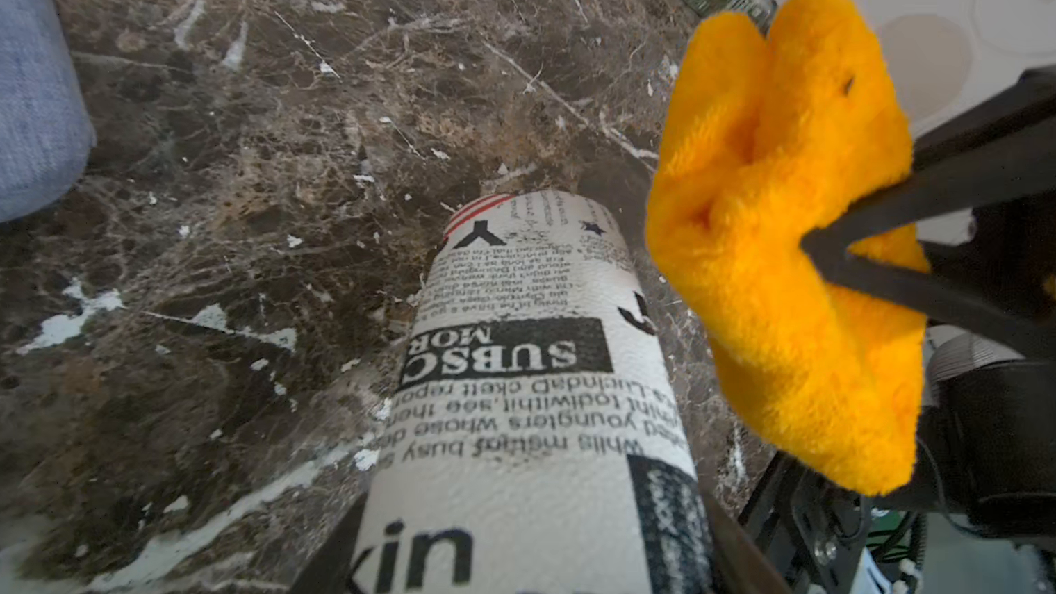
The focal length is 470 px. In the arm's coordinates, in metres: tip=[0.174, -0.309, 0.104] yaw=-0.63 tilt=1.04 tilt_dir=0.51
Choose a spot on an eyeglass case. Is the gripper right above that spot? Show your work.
Eyeglass case: at (520, 415)
Where the gripper would land: (376, 505)
Error right in the image ≈ -0.014 m (measured in the arm's xy plane; from this camera angle, the point appears right of the landing spot)
Error up in the image ≈ 0.016 m
Image right, in the arm's axes = (cos(yaw), sin(yaw)) = (cos(-0.63), sin(-0.63)) = (0.808, -0.589)
Image up, in the arm's axes = (-sin(yaw), cos(yaw)) = (0.589, 0.808)
Move = error right × image right + error up × image up = -0.014 × (0.808, -0.589) + 0.016 × (0.589, 0.808) = (-0.002, 0.021) m
New position = tip + move = (0.174, -0.309) + (-0.002, 0.021) = (0.172, -0.288) m
Length of the move = √((-0.002)² + 0.021²) = 0.021 m
Lined up (within 0.02 m)? 0.021 ≥ 0.02, so no
